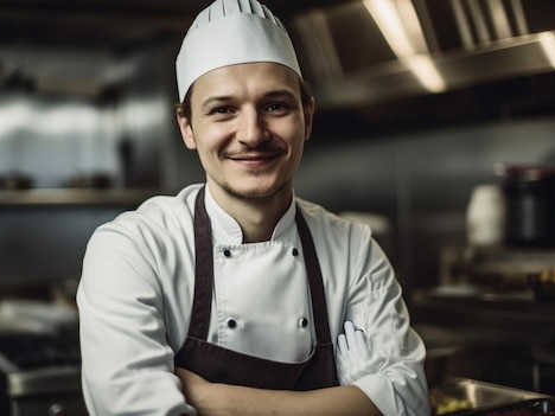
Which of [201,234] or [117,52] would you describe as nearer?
[201,234]

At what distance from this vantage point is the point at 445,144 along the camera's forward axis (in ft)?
14.5

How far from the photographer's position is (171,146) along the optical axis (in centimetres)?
442

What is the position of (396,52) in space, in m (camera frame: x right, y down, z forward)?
(0.55, -0.71, 3.79)

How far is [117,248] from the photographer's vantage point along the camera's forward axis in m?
1.76

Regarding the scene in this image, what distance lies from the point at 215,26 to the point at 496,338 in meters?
1.65

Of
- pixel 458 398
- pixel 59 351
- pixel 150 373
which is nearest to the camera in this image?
pixel 150 373

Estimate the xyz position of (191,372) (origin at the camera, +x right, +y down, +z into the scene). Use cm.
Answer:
(-18, 35, 173)

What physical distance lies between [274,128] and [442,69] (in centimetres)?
195

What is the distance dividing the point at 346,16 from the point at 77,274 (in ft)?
6.89

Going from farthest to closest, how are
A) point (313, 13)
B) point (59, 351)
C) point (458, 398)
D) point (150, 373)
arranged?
point (313, 13) > point (59, 351) > point (458, 398) > point (150, 373)

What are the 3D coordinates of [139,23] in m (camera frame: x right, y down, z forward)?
(-0.72, -0.97, 4.28)

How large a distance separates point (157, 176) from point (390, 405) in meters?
2.94

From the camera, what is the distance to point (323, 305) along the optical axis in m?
1.89

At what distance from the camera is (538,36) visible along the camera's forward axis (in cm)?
308

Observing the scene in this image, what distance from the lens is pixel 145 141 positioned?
468 cm

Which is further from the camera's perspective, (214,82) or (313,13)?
(313,13)

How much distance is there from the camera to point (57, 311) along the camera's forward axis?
4080 mm

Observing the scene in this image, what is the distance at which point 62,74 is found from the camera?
482 centimetres

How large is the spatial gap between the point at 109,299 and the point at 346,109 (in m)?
2.93

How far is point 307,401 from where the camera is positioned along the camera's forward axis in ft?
5.54

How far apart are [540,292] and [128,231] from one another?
1.51 meters

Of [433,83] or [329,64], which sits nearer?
[433,83]
